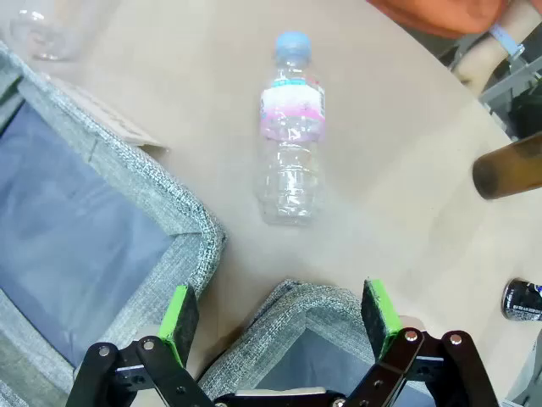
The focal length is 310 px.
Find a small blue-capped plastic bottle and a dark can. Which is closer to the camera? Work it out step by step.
Small blue-capped plastic bottle: at (292, 127), depth: about 22.7 cm
Dark can: at (521, 298), depth: about 27.1 cm
Depths: 22.7 < 27.1
Closer: small blue-capped plastic bottle
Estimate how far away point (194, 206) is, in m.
0.157
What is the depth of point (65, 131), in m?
0.221
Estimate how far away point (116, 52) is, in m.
0.262
